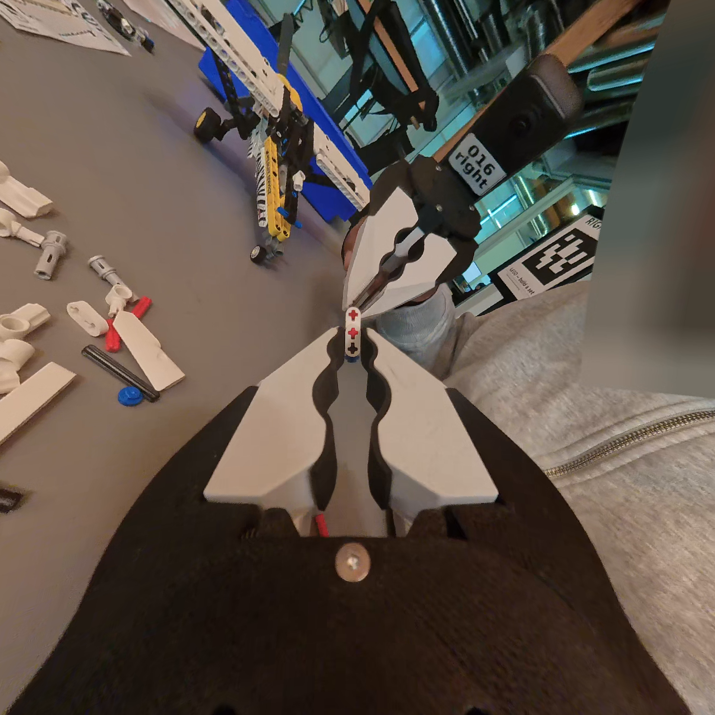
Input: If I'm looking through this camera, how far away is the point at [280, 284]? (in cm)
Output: ~27.7 cm
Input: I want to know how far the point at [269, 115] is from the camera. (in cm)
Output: ~30.3 cm
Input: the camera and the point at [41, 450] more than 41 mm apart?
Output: Yep
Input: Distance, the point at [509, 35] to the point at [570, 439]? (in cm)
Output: ~518.4 cm
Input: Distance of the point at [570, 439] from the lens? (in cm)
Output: ~21.7 cm
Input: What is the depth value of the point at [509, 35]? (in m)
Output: ~3.431 m
